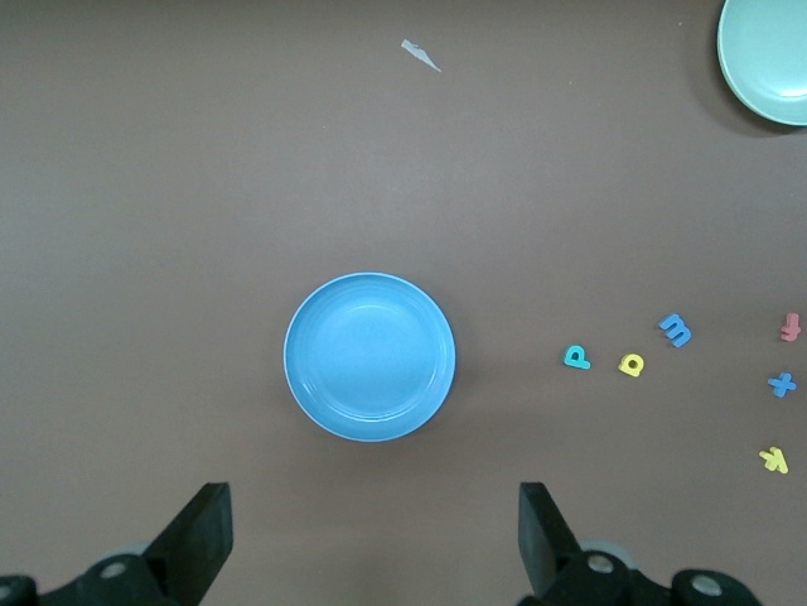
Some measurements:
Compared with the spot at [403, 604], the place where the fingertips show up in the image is higher.
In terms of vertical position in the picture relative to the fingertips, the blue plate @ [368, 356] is further up.
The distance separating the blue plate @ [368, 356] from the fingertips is 0.418 m.
